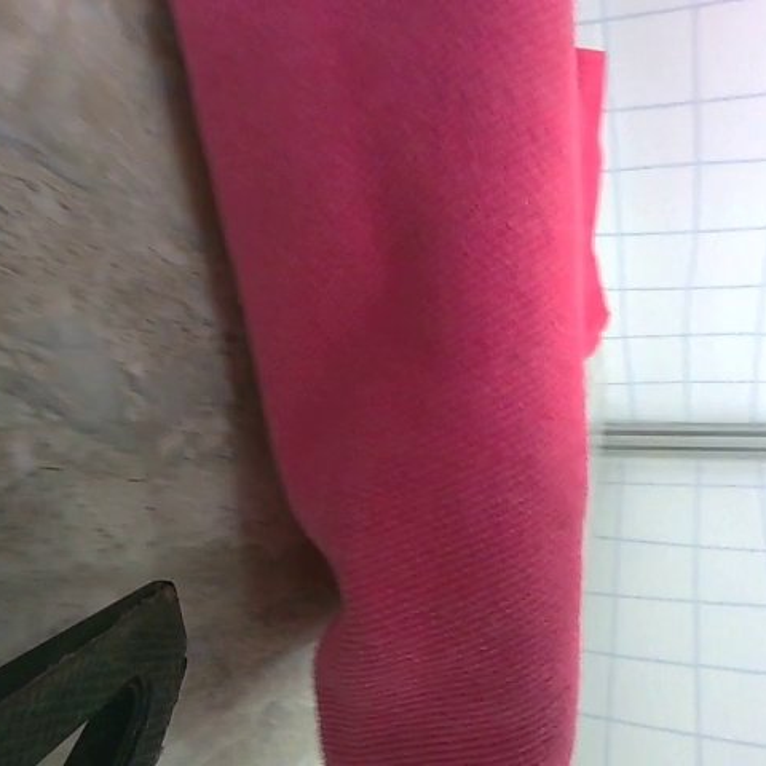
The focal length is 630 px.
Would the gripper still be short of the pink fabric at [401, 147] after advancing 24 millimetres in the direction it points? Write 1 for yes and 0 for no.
1
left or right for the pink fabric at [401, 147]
left
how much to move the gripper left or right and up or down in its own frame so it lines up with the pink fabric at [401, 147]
left 15 millimetres, up 62 millimetres
